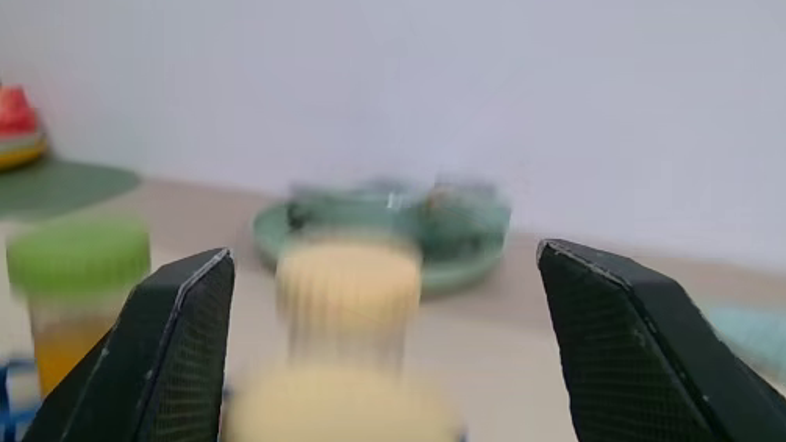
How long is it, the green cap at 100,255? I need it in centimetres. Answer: Estimated 3.3 centimeters.
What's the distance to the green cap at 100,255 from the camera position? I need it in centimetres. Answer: Approximately 15.0 centimeters.
